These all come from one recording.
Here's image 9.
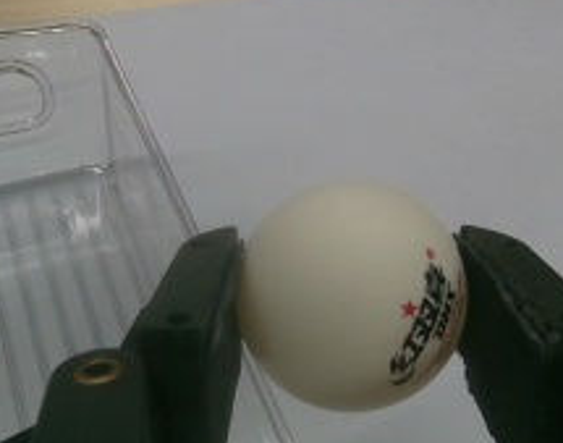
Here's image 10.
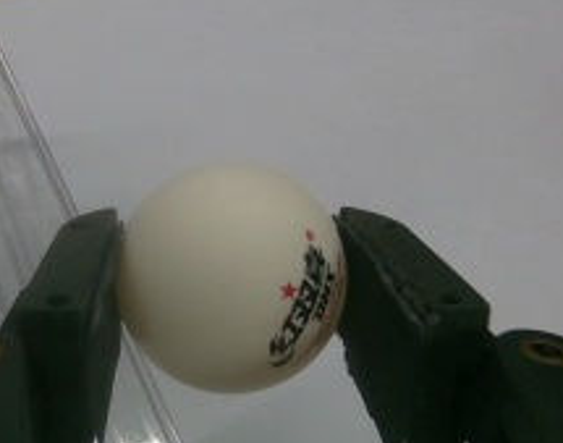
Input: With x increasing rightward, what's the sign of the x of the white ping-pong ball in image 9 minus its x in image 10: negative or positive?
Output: positive
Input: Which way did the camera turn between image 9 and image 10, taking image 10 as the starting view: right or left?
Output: left
